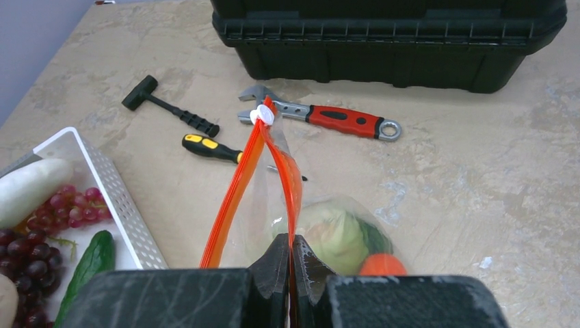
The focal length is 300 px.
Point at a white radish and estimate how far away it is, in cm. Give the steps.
Pixel: (31, 188)
Endpoints: (16, 171), (42, 203)
Size in pixels = √((42 − 16)² + (203 − 171)²) = 41 px
Physical size ≈ 5.3 cm
Distance from the camera = focal length × physical size ÷ size in pixels = 300 × 5.3 ÷ 41 = 38.8 cm
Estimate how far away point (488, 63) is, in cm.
35.8
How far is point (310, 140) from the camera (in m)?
0.433
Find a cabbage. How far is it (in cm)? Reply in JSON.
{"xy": [332, 236], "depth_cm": 27.2}
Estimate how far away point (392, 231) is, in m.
0.352
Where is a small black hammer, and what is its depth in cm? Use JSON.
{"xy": [167, 109], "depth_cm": 50.7}
